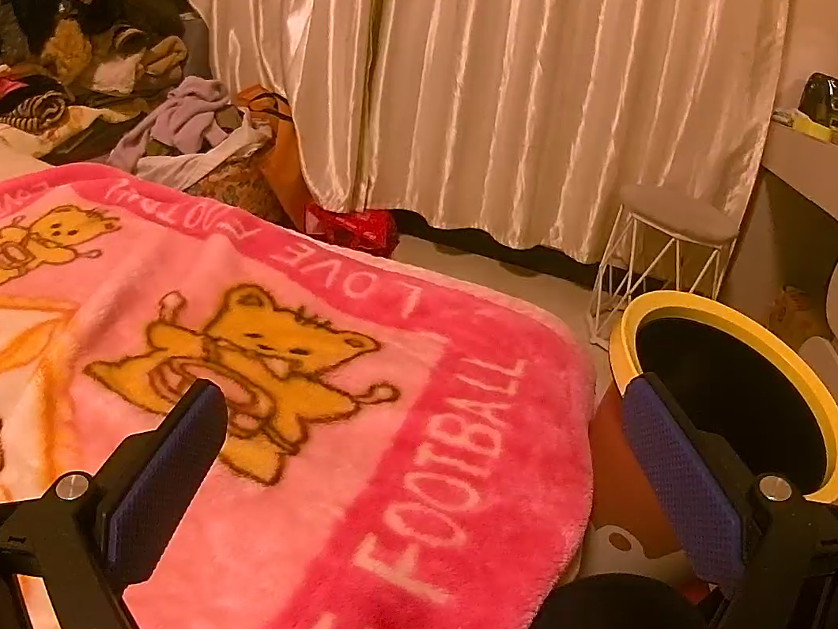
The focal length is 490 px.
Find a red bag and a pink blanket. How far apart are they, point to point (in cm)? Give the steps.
Red bag: at (364, 230), depth ≈ 159.8 cm
Pink blanket: at (377, 533), depth ≈ 23.1 cm
Difference in the image plane ≈ 27.9 cm
Depth difference = 159.8 - 23.1 = 136.7 cm
Distance = √(difference in the image plane² + depth difference²) = √(27.9² + 136.7²) = 139.5 cm
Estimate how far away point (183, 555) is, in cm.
19.2
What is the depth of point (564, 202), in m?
1.49
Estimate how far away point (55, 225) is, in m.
0.50
